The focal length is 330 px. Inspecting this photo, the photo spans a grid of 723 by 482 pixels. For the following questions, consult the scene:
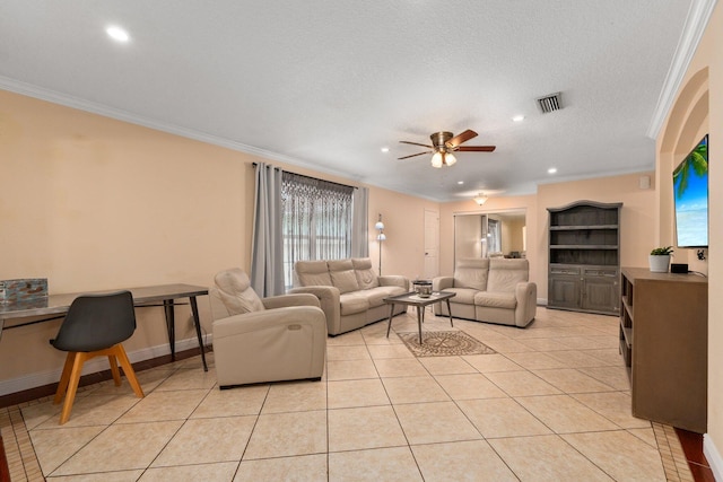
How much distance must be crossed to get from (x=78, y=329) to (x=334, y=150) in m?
3.25

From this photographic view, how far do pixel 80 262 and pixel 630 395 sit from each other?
4.69 m

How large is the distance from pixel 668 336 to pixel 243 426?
2.81 meters

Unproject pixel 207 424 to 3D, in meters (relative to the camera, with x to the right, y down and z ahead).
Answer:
(-1.02, 1.21, 2.18)

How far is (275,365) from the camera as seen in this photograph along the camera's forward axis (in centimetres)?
277

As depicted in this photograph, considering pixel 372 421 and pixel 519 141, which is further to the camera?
pixel 519 141

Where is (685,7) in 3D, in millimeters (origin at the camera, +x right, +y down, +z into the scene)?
(1760, -1272, 1795)

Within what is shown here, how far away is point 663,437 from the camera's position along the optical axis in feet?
6.61

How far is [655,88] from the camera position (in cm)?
270

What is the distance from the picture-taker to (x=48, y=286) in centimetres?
266

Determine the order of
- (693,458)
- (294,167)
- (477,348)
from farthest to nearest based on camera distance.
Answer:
(294,167) → (477,348) → (693,458)

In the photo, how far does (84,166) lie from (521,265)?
5.60 meters

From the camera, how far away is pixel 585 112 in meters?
3.17

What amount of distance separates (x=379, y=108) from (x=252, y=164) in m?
2.09

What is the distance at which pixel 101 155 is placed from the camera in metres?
3.10

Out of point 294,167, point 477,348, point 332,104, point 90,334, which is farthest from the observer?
point 294,167

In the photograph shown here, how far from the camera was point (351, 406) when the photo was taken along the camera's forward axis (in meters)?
2.41

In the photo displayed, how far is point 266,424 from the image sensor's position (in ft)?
7.13

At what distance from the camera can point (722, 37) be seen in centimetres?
167

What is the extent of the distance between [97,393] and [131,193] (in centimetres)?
182

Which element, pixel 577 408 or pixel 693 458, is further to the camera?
pixel 577 408

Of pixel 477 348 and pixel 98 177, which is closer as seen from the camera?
pixel 98 177

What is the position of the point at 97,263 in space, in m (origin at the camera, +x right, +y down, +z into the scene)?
(-2.46, 0.21, 3.07)
